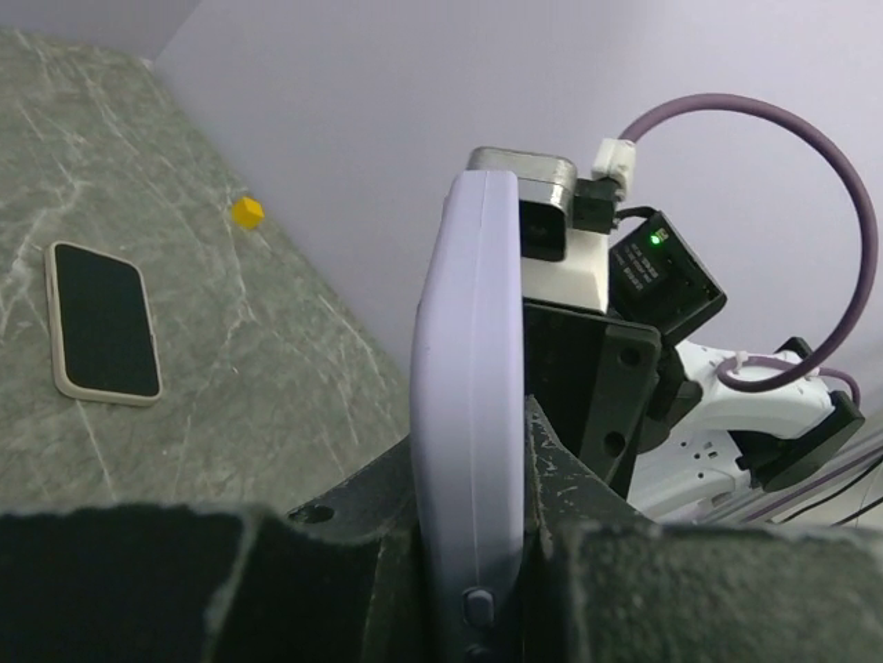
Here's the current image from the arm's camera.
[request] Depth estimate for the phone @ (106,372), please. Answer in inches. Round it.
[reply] 18 inches
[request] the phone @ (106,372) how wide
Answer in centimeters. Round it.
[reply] 8 centimeters
